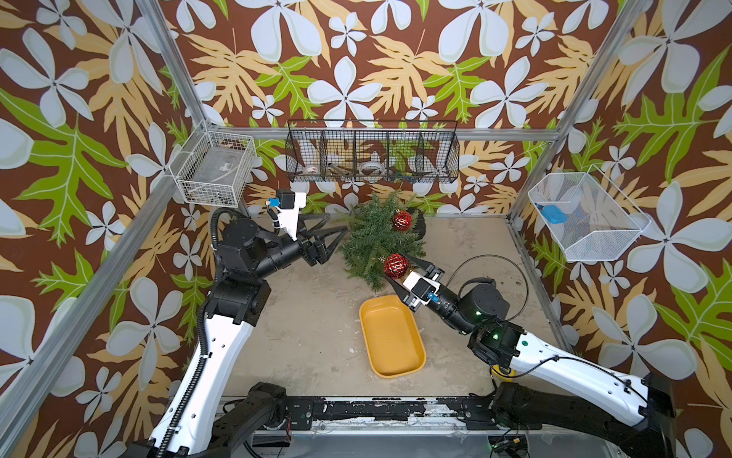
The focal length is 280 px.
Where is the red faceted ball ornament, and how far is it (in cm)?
(402, 221), 72.5 cm
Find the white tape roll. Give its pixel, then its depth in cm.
(369, 166), 100.5 cm
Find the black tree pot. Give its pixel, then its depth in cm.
(420, 228), 111.0 cm
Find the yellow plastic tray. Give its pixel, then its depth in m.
(384, 320), 0.916 m
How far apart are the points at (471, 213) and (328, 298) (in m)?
0.748
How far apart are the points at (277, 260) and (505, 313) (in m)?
0.413
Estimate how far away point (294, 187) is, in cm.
116.0
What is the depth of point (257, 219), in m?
1.246
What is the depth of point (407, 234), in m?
0.751
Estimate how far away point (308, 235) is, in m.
0.608
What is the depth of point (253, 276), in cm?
47.3
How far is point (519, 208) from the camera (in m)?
1.222
